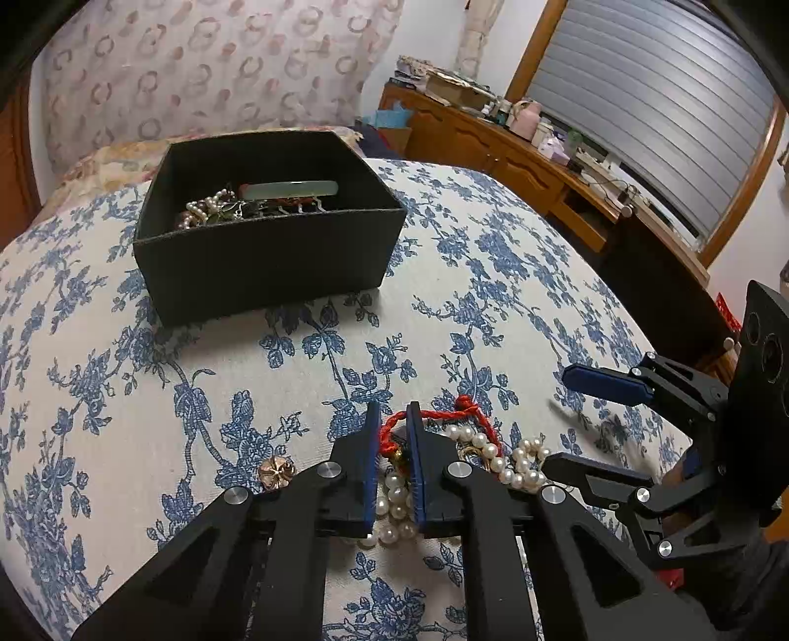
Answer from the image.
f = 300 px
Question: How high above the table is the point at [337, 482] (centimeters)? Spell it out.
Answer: four centimetres

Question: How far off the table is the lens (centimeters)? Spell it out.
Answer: thirteen centimetres

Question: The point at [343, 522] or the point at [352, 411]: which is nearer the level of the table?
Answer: the point at [352, 411]

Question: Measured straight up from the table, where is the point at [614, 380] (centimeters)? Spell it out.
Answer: four centimetres

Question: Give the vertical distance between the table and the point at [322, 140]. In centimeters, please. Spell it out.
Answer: five centimetres

